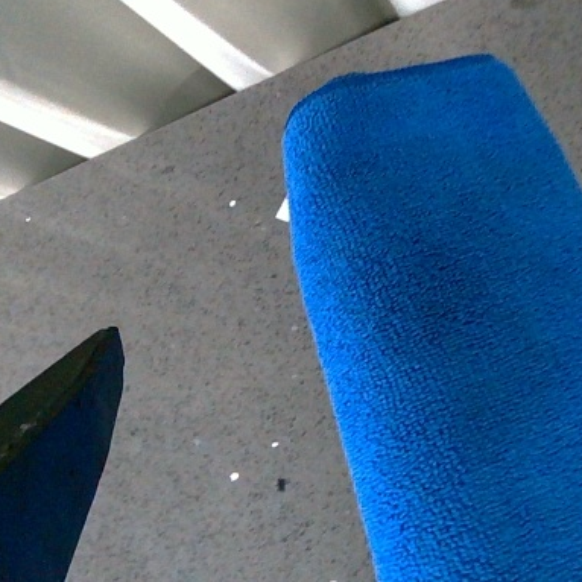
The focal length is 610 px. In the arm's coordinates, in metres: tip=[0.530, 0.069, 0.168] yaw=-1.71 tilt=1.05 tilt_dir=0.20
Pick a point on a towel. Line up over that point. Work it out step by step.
Towel: pixel (458, 325)
Where the gripper would land: (488, 421)
Error right in the picture ≈ -0.006 m
Error up in the picture ≈ 0.028 m
Picture right, in the arm's axes = (cos(yaw), sin(yaw)) = (cos(-1.71), sin(-1.71)) = (-0.139, -0.990)
Picture up, in the arm's axes = (-sin(yaw), cos(yaw)) = (0.990, -0.139)
Move = error right * picture right + error up * picture up = -0.006 * (-0.139, -0.990) + 0.028 * (0.990, -0.139) = (0.029, 0.002) m
New position = tip + move = (0.530, 0.069) + (0.029, 0.002) = (0.559, 0.071) m
Distance to move = sqrt(0.029^2 + 0.002^2) = 0.029 m
Lined up before the move (within 0.02 m)? 0.029 >= 0.02, so no
